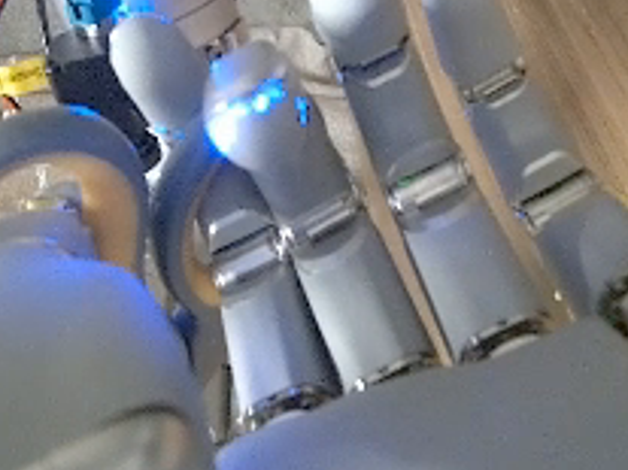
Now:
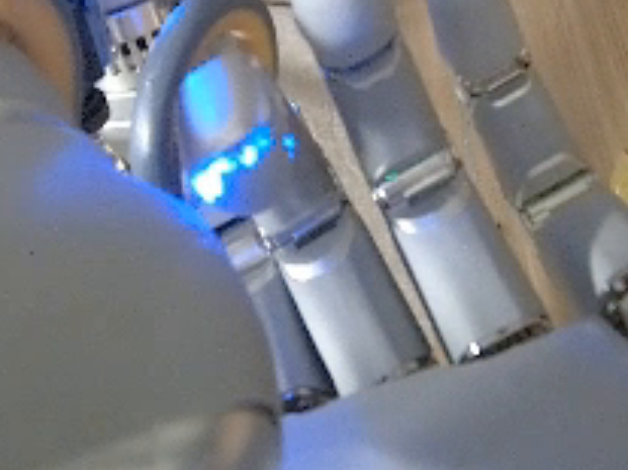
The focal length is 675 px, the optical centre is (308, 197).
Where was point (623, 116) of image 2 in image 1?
[573, 140]
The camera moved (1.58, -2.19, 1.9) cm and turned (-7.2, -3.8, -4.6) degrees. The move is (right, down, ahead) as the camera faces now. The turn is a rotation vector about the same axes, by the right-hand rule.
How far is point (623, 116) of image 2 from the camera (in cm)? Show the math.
Same point in image 1: (573, 140)
Lens distortion: small, but non-square pixels can throw off triangulation
Estimated depth ≈ 29.0 cm
